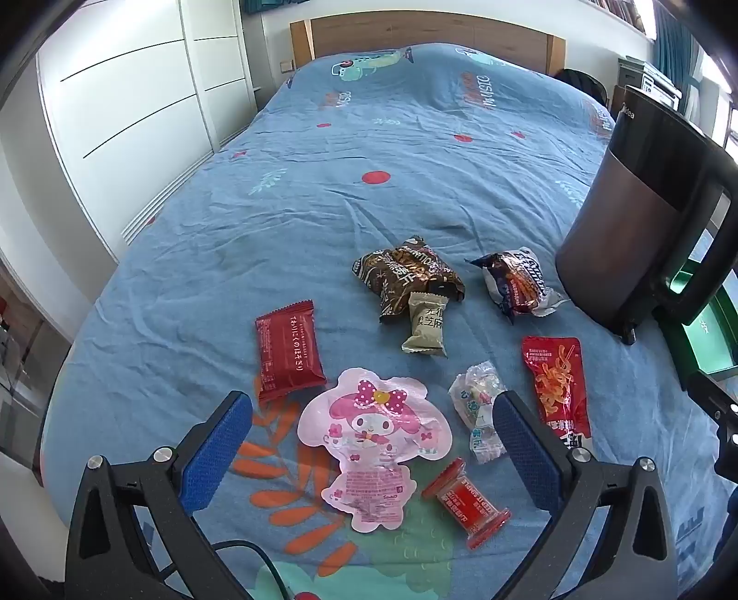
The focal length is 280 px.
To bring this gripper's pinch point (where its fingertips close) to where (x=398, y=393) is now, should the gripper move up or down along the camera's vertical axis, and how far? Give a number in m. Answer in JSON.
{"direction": "down", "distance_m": 0.026}

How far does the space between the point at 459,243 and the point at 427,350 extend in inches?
5.77

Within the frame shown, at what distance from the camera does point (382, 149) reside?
48.2cm

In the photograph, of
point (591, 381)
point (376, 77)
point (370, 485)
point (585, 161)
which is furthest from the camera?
point (376, 77)

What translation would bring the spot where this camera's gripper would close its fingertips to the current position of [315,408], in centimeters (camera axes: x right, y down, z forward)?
(-4.0, 3.5, 6.5)

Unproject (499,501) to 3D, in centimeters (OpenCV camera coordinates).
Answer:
(9.1, 13.4, 15.2)

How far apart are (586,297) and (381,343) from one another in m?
0.228

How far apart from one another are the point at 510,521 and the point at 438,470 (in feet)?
0.230

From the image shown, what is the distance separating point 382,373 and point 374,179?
0.305 m

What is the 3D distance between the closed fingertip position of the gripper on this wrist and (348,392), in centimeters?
8.0

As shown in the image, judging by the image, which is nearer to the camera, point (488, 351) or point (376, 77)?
point (488, 351)

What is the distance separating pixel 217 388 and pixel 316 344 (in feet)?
0.325

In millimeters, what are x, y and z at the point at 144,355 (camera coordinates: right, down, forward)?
(-258, 49, 244)

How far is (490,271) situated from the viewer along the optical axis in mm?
246

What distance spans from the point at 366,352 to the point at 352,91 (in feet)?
3.732

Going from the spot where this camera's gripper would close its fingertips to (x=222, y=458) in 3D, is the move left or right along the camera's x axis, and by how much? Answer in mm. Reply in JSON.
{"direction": "left", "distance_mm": 48}

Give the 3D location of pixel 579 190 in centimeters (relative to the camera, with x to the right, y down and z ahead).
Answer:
(39.5, -22.9, 39.1)

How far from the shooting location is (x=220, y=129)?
102.4 cm

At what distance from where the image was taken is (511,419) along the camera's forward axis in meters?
0.088

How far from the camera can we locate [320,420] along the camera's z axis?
0.191m

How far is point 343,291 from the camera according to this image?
10.62 inches

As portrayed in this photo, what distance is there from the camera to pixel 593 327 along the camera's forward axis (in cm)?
22.4

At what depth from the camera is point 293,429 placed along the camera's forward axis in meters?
0.195

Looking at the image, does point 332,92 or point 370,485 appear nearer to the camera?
point 370,485

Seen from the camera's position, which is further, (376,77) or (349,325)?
(376,77)

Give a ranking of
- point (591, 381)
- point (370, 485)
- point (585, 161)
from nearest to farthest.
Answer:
point (370, 485), point (591, 381), point (585, 161)

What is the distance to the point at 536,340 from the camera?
0.724ft
